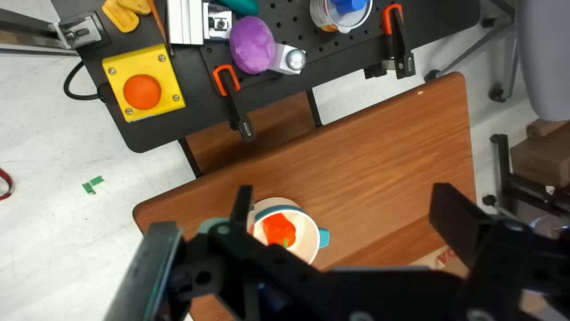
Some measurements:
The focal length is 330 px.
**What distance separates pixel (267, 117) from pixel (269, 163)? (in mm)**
Around 345 millimetres, point to point.

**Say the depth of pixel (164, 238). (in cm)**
It's 10.6 centimetres away.

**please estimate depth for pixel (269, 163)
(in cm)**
About 52.2 centimetres from the camera.

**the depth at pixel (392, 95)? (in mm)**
That's 1415 millimetres.

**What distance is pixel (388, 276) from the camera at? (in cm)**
It's about 9.4 centimetres away.

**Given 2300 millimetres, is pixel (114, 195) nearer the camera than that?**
yes

